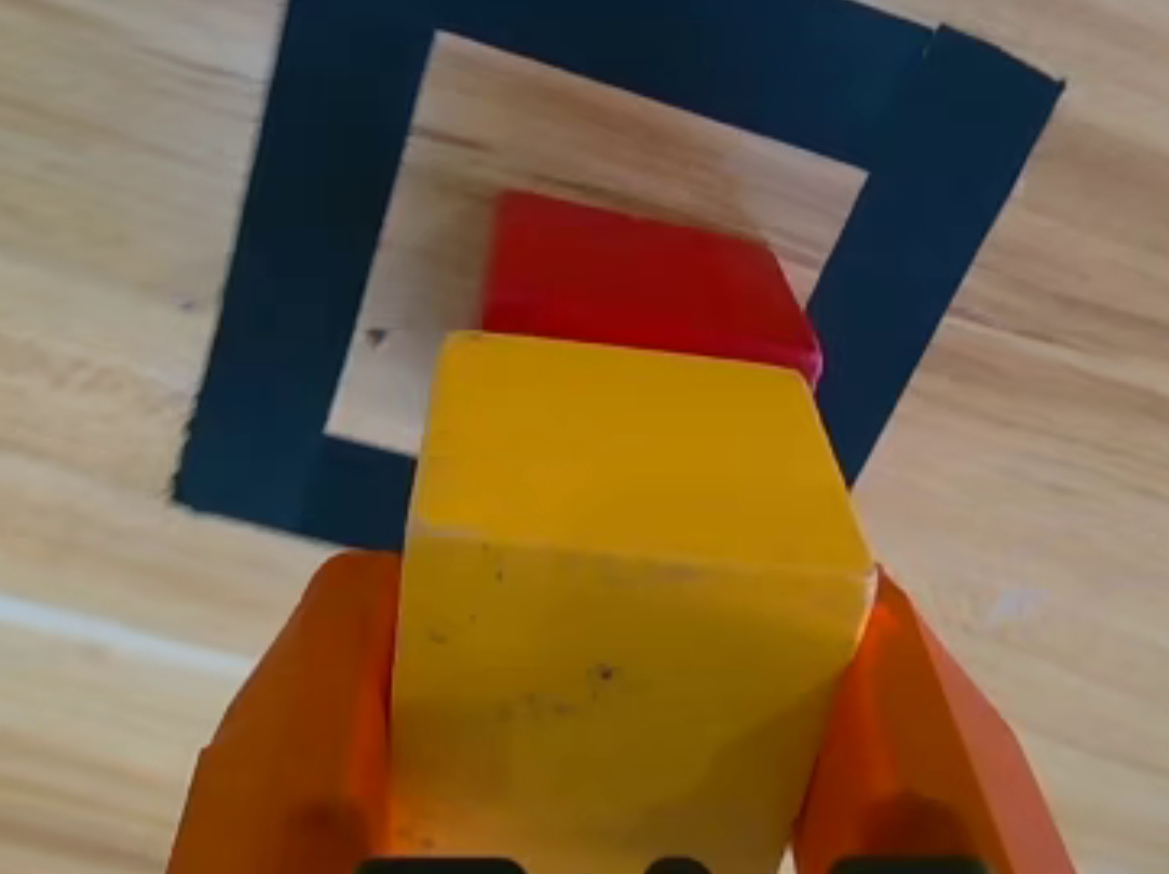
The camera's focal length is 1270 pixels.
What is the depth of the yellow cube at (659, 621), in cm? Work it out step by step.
True size ≈ 4.3 cm
Edges: (404, 591), (854, 644)
Size in pixels = sqrt((854 - 404)^2 + (644 - 591)^2) = 453 px
Depth = focal length * true size / size in pixels = 1270 * 4.3 / 453 = 12.1 cm
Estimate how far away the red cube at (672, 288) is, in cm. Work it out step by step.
True size ≈ 3.9 cm
Edges: (489, 259), (802, 309)
Size in pixels = sqrt((802 - 489)^2 + (309 - 259)^2) = 317 px
Depth = focal length * true size / size in pixels = 1270 * 3.9 / 317 = 15.6 cm
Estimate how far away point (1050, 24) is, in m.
0.166
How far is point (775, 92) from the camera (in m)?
0.171
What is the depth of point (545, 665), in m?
0.123
